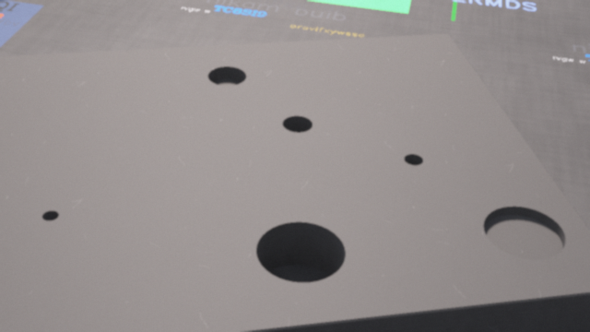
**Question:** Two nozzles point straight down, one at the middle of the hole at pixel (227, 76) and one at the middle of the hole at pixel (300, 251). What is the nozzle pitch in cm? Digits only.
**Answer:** 11.1

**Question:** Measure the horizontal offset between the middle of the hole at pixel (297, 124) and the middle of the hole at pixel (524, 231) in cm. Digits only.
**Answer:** 9.6

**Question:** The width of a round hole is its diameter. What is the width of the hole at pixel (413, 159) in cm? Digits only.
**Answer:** 0.7

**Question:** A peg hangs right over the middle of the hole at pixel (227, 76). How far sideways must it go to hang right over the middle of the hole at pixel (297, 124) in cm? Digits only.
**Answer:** 4.5

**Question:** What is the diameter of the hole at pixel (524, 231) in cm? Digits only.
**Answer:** 2.7

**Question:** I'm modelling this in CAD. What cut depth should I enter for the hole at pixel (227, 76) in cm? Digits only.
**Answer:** 0.6

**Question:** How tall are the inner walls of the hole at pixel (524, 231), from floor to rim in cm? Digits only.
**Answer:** 0.4

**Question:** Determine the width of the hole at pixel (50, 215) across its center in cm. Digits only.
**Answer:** 0.5

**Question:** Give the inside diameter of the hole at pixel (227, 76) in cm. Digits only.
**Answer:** 1.6

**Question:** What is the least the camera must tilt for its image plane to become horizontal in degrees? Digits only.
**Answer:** 54

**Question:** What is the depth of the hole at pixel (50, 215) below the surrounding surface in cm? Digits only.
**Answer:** 0.3

